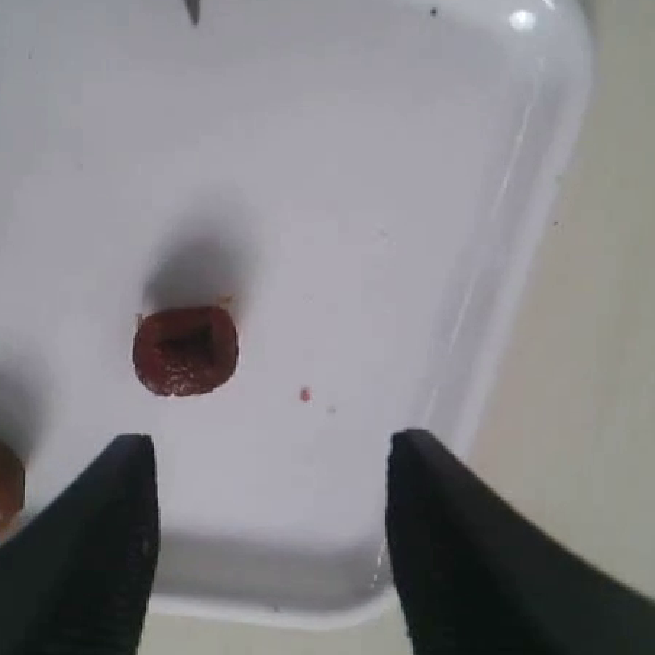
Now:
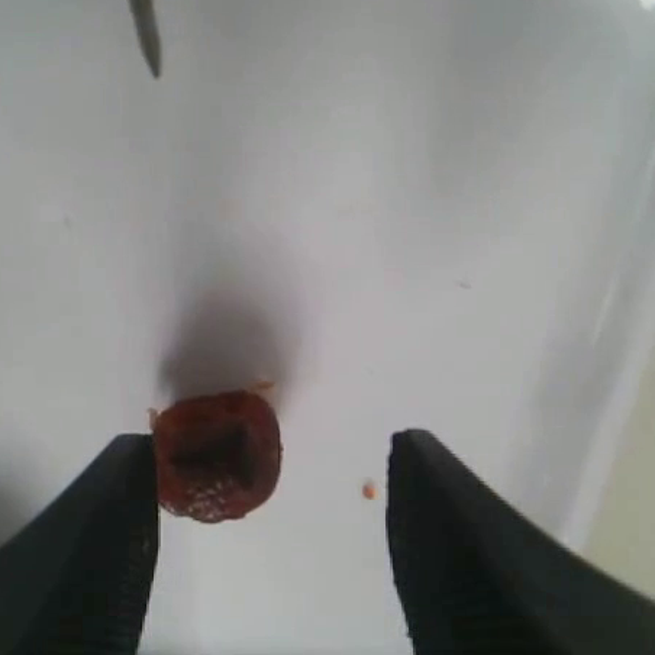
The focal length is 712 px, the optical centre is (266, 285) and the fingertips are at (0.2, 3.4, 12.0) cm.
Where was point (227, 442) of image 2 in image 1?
[197, 334]
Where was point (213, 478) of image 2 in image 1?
[186, 358]
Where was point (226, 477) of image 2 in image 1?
[196, 357]
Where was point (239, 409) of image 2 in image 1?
[207, 312]
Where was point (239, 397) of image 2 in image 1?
[207, 309]
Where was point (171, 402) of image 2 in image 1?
[154, 310]
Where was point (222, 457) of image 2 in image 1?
[193, 343]
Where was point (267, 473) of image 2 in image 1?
[227, 359]
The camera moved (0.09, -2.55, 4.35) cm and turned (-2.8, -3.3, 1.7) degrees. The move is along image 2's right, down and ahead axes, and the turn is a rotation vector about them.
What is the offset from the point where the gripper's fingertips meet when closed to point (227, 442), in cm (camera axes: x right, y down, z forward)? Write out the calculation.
Same point in image 1: (197, 334)
Lens distortion: small
Without the rotation = (197, 334) rotated by (2.8, 3.3, -1.7) degrees = (239, 300)
Parallax in y = 300 - 442 = -142 px
Pixels from centre = 300 - 285 = 15 px
Depth = (focal length · move down - pixels from centre · move ahead) / parallax = (712 · (-2.55) - 15 · 4.35) / (-142) = (-1815.6 - 65.25) / (-142) = -1880.85 / (-142) = 13.2 cm
Right of the camera = (x - centre x) · depth / focal length = (227 - 266) · 13.2 / 712 = -0.7 cm
Down from the camera = (y - centre y) · depth / focal length = (442 - 285) · 13.2 / 712 = 2.9 cm
Offset = (right, down, depth) - fingertips = (-0.7, 2.9, 13.2) - (0.2, 3.4, 12.0) = (-0.9, -0.5, 1.2) cm
Is that point where the fingertips would close? maybe
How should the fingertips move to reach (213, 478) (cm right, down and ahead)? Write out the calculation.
Same point in image 1: (186, 358)
Lens distortion: small
Without the rotation = (186, 358) rotated by (2.8, 3.3, -1.7) degrees = (229, 324)
Parallax in y = 324 - 478 = -154 px
Pixels from centre = 324 - 285 = 39 px
Depth = (focal length · move down - pixels from centre · move ahead) / parallax = (712 · (-2.55) - 39 · 4.35) / (-154) = (-1815.6 - 169.65) / (-154) = -1985.25 / (-154) = 12.9 cm
Right of the camera = (x - centre x) · depth / focal length = (213 - 266) · 12.9 / 712 = -1.0 cm
Down from the camera = (y - centre y) · depth / focal length = (478 - 285) · 12.9 / 712 = 3.5 cm
Offset = (right, down, depth) - fingertips = (-1.0, 3.5, 12.9) - (0.2, 3.4, 12.0) = (-1.2, 0.1, 0.9) cm
Is that point where the fingertips would close? maybe
